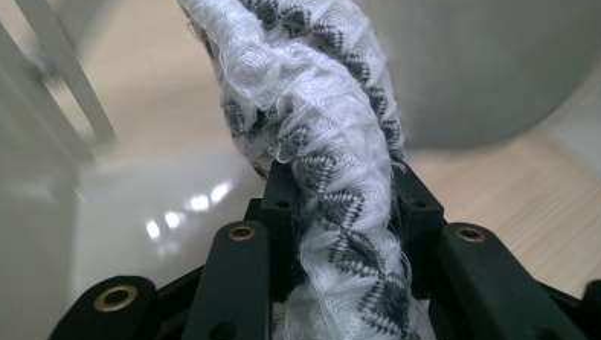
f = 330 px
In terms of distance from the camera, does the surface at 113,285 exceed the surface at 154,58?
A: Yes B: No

B

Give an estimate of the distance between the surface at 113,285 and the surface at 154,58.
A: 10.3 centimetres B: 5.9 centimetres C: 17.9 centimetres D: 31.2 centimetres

C

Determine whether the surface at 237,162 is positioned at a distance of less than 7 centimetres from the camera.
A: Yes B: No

B

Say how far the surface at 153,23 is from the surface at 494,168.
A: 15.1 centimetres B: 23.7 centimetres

B

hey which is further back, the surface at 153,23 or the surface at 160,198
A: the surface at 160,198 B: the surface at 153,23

B

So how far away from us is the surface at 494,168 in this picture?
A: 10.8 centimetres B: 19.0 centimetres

B

